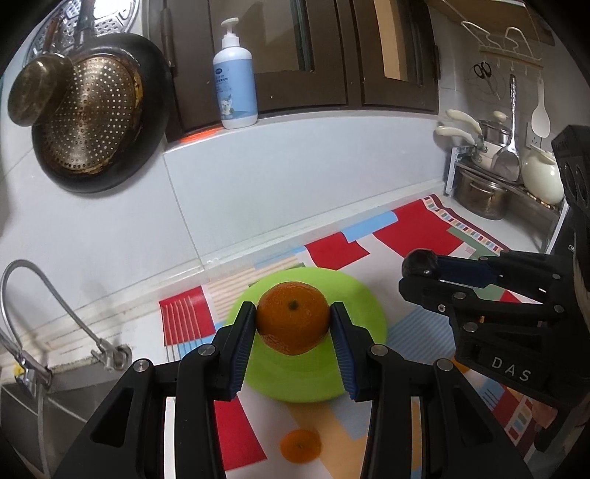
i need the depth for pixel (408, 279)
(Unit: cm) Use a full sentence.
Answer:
Seen from the camera, pixel (408, 279) lies at a depth of 13.3 cm.
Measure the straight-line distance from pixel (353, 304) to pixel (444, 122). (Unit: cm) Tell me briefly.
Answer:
Straight-line distance, pixel (353, 304) to pixel (444, 122): 57.6 cm.
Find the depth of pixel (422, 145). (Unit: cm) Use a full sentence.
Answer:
Pixel (422, 145) lies at roughly 46.5 cm from the camera.
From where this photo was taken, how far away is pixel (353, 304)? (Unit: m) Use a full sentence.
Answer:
The distance between the lens and pixel (353, 304) is 0.313 m.
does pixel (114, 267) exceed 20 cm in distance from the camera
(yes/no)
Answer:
Yes.
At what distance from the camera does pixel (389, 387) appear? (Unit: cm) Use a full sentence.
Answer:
Pixel (389, 387) is at a depth of 5.5 cm.
